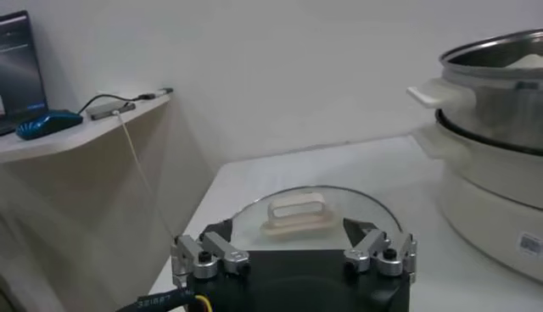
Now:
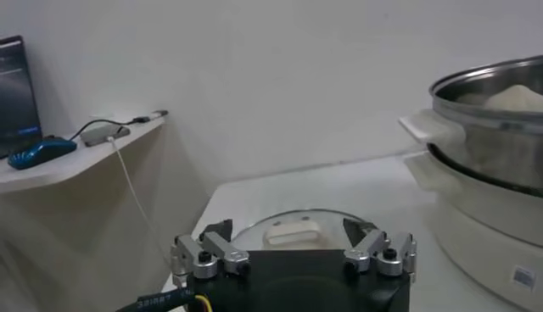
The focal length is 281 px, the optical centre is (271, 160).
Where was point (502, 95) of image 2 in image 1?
[516, 65]
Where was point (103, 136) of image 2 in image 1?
[108, 110]
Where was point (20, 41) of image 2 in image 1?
[26, 16]
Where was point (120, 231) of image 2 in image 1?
[126, 210]
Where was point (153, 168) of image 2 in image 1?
[158, 146]
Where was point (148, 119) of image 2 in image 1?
[154, 97]
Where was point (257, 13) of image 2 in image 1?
out of view
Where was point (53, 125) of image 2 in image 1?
[59, 101]
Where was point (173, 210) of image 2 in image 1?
[178, 189]
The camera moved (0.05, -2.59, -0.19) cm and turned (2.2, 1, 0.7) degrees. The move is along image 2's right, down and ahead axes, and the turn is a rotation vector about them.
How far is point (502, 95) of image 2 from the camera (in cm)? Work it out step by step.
Same point in image 1: (516, 65)
Lens distortion: small
With the camera's turn undone = (516, 65) rotated by (-2.2, -1, -0.7) degrees = (504, 75)
Disparity in y = 75 - 95 = -20 px
Pixels from centre = 75 - 160 = -85 px
Depth = (focal length · move down - pixels from centre · move ahead) / disparity = (281 · (-2.59) - (-85) · (-0.19)) / (-20) = (-727.79 - 16.15) / (-20) = -743.94 / (-20) = 37.2 cm
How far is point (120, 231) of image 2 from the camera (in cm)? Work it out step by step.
Same point in image 1: (126, 210)
Lens distortion: small
With the camera's turn undone = (126, 210) rotated by (-2.2, -1, -0.7) degrees = (119, 224)
Disparity in y = 224 - 231 = -7 px, too small to triangulate
Estimated depth ≈ 85.4 cm
